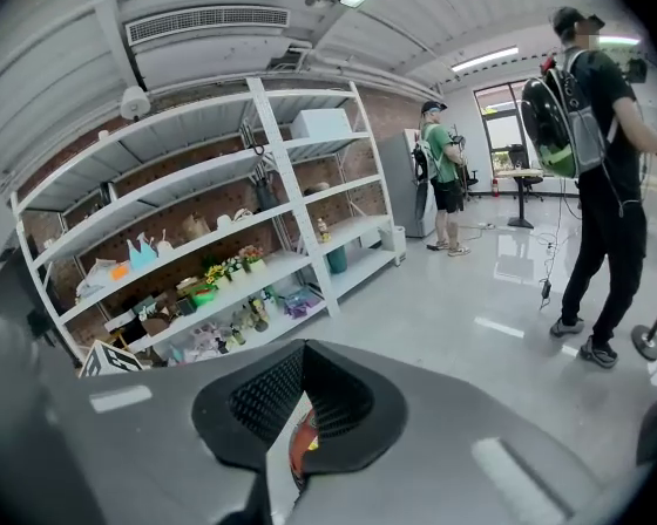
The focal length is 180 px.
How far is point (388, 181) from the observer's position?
2.404 m

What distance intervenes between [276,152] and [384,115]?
2.652 metres

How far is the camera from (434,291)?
4.675 feet

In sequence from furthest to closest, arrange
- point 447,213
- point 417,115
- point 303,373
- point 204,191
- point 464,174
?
point 464,174 → point 417,115 → point 447,213 → point 204,191 → point 303,373

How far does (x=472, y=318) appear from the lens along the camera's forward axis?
3.428ft

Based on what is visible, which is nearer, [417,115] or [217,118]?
[217,118]

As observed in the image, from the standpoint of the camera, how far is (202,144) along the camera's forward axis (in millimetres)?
1167

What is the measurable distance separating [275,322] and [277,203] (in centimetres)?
92.3

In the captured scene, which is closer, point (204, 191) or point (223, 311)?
point (204, 191)

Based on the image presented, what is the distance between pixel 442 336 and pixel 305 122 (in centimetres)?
179.7

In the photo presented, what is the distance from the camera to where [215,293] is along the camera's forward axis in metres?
1.126

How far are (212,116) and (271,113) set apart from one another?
1.439ft

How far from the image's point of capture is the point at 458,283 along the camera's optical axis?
1411mm

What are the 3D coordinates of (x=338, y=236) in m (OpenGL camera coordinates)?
(0.089, 0.232, -1.553)

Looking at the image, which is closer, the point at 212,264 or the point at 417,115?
the point at 212,264

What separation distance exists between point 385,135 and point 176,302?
346.0cm

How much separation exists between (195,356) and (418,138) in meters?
3.448

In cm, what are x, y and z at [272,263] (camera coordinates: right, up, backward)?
(-45.8, -0.5, -141.6)

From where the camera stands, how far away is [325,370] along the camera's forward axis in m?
0.087

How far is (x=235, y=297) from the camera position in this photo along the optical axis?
104.7 centimetres

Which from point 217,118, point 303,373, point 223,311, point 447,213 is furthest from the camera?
point 447,213

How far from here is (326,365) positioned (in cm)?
8.6

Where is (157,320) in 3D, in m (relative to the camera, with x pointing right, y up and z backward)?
(-1.014, -0.355, -0.763)
